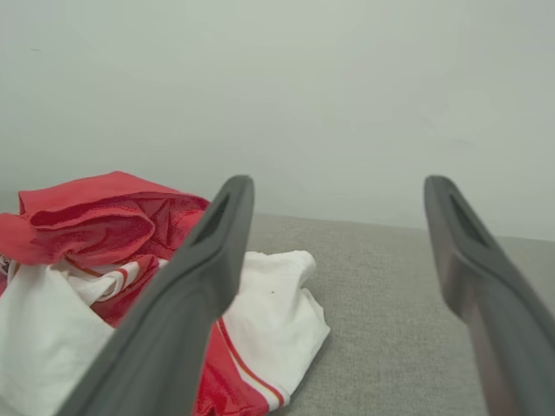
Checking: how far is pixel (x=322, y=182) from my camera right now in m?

0.668 m

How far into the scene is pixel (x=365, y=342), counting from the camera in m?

0.324 m

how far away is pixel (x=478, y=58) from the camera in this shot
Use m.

0.550 m

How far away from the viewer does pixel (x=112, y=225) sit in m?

0.296 m

